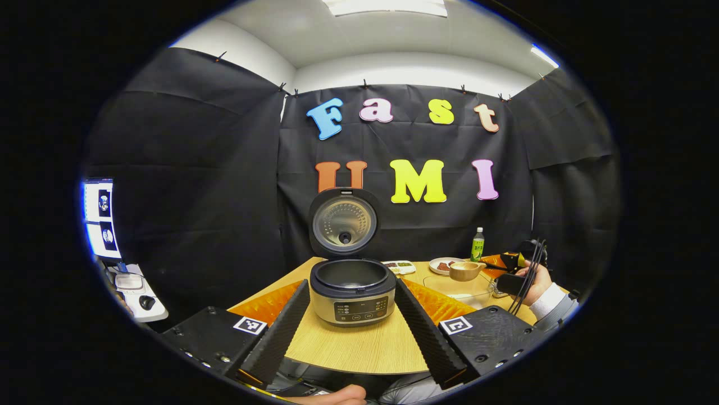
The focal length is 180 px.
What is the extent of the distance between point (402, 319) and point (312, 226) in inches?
15.90

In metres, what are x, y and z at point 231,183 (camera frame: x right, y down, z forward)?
(-0.667, -0.131, 0.758)

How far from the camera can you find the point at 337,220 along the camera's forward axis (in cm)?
52.8

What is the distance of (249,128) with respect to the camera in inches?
31.86

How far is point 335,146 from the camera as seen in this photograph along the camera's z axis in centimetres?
108.7

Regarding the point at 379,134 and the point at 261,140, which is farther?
the point at 379,134

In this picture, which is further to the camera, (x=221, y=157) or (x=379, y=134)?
(x=379, y=134)

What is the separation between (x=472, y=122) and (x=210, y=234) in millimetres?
1760

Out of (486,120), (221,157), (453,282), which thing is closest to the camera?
(453,282)

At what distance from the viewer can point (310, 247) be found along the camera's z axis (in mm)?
1077

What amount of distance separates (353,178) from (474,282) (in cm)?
90.5

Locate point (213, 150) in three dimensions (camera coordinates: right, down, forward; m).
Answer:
(-0.724, -0.311, 0.623)

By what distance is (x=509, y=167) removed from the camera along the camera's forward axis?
87.6 cm

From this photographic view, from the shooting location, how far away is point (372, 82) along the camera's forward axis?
1038 mm

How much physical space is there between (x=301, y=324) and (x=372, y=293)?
23.7cm

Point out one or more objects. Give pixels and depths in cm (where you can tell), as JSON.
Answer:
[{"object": "rice cooker", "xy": [350, 290], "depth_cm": 36.4}, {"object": "small dish", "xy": [400, 265], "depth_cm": 82.4}, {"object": "wooden table", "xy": [359, 349]}, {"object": "screen", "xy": [100, 219]}, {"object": "wooden spoon", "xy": [465, 270], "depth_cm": 35.8}]

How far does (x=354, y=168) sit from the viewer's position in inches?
42.27

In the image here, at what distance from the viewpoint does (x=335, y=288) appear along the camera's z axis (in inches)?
14.60
